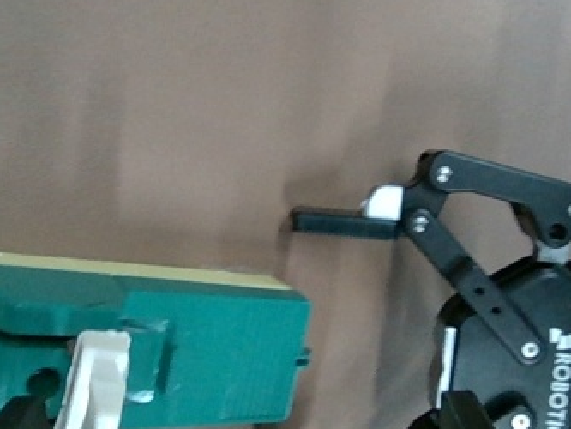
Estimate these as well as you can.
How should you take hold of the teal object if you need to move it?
Close your fingers gently on its flat sides, keeping clear of the white piece sticking out of it.

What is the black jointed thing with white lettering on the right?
It is part of a robotic gripper.

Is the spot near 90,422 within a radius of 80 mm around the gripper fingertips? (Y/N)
Y.

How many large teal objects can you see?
There is one large teal object.

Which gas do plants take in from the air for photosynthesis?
Carbon dioxide

